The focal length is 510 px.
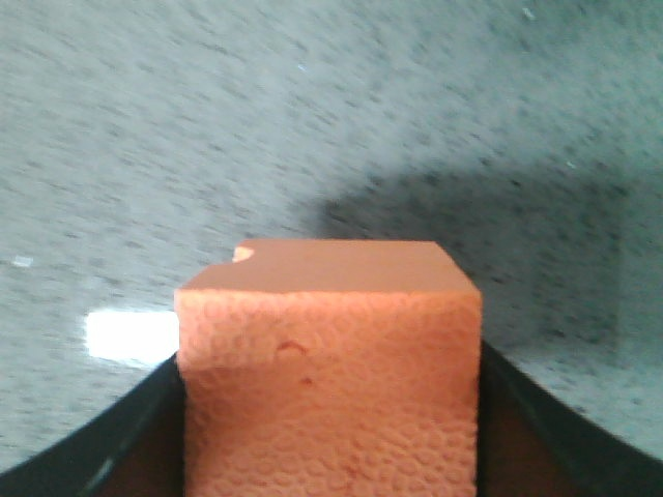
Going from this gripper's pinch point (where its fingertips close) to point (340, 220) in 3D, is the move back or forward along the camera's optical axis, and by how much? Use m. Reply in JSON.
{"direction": "forward", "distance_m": 0.071}

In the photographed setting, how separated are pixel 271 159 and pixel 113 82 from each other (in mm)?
67

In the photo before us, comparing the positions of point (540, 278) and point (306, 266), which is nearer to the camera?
point (306, 266)

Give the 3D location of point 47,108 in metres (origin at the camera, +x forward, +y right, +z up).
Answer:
(0.197, -0.108, 0.049)

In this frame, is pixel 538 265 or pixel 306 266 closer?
pixel 306 266

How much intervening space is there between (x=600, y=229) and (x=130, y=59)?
0.180 metres

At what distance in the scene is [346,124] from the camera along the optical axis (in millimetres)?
184

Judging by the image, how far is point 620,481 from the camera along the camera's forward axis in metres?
0.061

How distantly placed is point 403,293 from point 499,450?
3.1cm

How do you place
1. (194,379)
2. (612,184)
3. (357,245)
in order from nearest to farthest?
(194,379), (357,245), (612,184)

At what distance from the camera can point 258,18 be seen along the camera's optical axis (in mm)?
185

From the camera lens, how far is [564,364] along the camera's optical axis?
182 mm

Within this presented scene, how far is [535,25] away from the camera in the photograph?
17.4 centimetres

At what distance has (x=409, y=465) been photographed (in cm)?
10.1

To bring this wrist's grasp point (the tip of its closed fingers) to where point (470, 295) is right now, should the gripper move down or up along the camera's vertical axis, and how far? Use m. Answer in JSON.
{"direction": "up", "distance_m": 0.021}

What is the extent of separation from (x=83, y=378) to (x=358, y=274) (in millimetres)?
149

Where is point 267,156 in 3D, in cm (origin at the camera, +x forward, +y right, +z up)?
(18.9, -2.2, 3.0)

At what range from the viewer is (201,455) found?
96mm

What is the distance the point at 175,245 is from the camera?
19.6 centimetres

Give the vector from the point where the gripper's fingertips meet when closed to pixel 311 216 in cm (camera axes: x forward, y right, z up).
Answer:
(7.2, -0.9, 3.9)

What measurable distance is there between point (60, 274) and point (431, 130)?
0.152 m

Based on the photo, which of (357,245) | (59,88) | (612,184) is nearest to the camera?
(357,245)

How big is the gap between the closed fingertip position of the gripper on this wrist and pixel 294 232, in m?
0.082

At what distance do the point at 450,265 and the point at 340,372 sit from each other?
3.7cm

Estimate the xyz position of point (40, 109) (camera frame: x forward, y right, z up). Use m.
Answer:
(0.197, -0.110, 0.049)

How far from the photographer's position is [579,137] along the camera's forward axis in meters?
0.176

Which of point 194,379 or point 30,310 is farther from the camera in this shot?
point 30,310
